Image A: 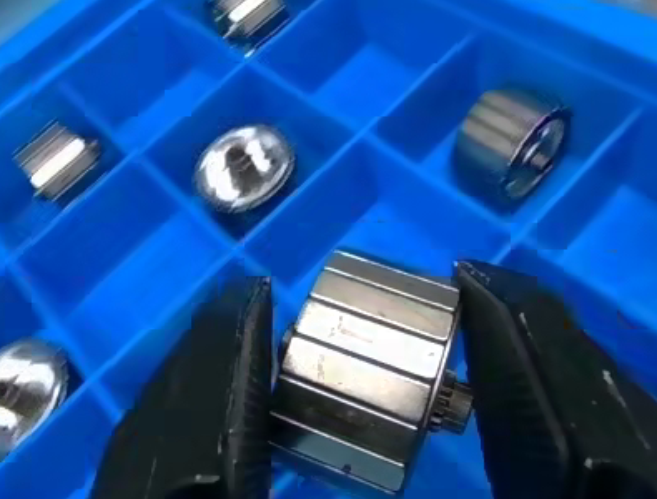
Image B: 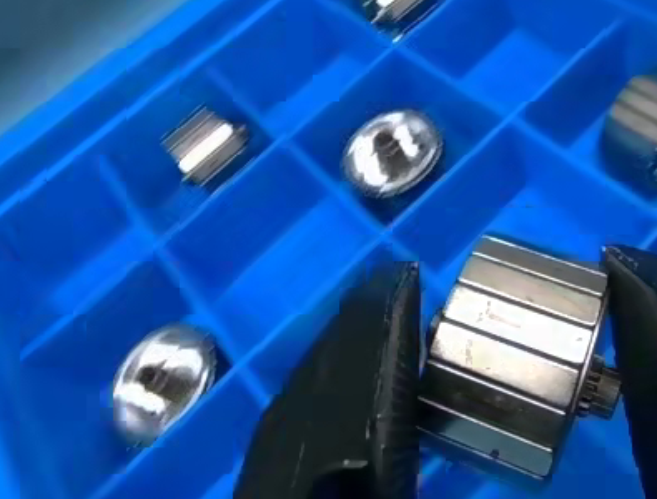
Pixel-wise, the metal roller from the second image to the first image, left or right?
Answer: left
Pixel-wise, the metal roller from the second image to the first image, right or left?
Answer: left
